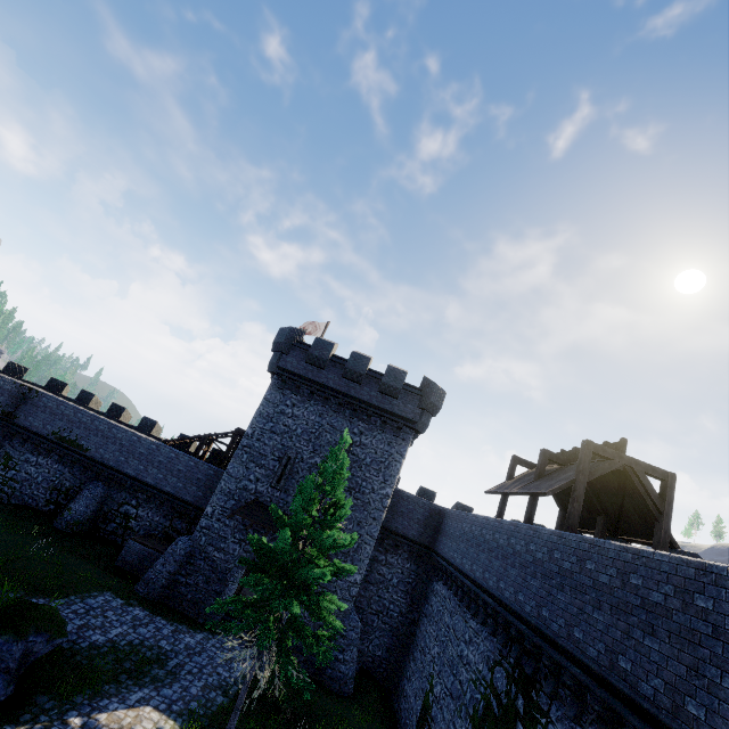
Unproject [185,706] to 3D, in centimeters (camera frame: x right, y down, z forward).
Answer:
(-632, 1206, 1284)

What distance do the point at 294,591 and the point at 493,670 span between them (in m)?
7.06

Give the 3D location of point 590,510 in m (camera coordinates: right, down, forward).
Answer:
(9.54, 6.18, 15.38)

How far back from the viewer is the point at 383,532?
23.4 m

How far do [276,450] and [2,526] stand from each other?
1520cm

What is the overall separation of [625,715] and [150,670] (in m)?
16.1

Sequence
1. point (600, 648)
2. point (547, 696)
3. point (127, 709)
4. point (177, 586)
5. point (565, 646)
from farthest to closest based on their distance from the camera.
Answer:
point (177, 586)
point (127, 709)
point (547, 696)
point (565, 646)
point (600, 648)

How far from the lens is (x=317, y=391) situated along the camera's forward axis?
935 inches

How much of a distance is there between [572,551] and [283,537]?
8.78 meters

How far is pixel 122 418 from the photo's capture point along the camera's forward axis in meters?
30.4

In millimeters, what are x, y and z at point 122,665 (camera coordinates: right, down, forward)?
(-9183, 11430, 13828)

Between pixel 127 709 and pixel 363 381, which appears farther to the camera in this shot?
pixel 363 381

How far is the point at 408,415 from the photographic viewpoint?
22938mm

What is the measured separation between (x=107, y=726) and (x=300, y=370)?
55.2ft

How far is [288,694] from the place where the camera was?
15234 millimetres

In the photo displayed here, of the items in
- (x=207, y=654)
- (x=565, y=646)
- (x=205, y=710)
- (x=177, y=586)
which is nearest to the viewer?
(x=565, y=646)

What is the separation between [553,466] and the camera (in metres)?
16.4

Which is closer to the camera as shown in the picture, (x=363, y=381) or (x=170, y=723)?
(x=170, y=723)

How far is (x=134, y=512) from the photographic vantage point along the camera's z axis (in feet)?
80.1

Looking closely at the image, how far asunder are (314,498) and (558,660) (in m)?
8.64

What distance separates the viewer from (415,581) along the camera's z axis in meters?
23.0

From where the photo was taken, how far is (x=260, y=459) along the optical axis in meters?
22.3
